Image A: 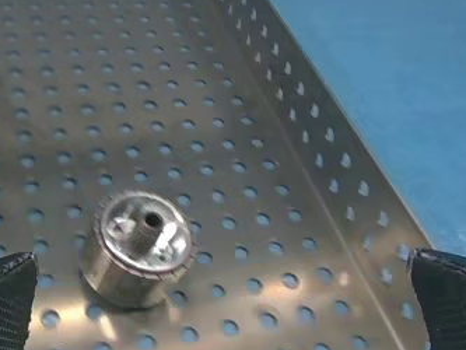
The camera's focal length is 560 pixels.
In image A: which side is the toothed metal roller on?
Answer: left
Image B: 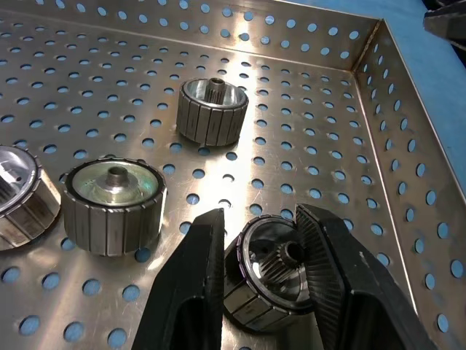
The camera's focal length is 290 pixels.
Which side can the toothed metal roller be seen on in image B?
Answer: left
